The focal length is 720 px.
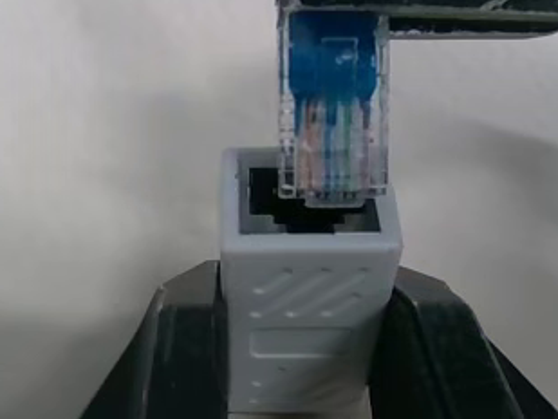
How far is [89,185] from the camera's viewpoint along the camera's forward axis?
0.12 metres

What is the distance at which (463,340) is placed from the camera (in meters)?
0.08

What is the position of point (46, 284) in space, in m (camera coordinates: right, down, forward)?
(-0.034, 0.011, 0.103)

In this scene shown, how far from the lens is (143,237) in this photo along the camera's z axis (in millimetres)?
110

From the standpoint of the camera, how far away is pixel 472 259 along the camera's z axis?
0.12 metres

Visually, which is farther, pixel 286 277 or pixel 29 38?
pixel 29 38

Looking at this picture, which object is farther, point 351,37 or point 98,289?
point 98,289

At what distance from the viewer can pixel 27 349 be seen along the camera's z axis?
0.10 metres

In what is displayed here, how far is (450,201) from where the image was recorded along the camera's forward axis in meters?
0.12

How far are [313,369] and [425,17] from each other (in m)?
0.04

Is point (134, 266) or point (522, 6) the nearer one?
point (522, 6)

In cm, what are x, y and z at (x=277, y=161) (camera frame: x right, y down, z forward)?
(0.0, -0.6, 8.6)

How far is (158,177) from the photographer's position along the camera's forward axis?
11.8cm

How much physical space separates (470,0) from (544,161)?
0.07 m

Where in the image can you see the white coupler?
(306, 300)

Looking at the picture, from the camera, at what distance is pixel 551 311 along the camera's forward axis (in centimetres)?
11.2
